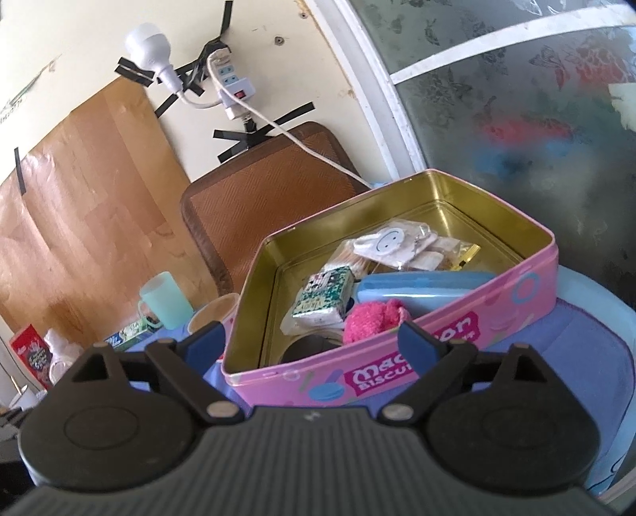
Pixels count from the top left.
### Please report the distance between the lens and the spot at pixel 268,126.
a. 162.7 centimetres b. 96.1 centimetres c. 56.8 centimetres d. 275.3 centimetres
c.

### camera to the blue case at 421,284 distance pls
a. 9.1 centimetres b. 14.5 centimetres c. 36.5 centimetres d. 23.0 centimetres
d.

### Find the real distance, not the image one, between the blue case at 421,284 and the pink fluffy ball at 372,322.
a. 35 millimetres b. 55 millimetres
b.

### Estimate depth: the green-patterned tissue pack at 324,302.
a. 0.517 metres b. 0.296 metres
b.

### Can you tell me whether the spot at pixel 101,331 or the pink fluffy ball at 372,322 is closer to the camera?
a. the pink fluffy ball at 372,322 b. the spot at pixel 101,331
a.

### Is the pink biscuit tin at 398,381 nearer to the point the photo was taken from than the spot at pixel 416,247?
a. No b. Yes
b.

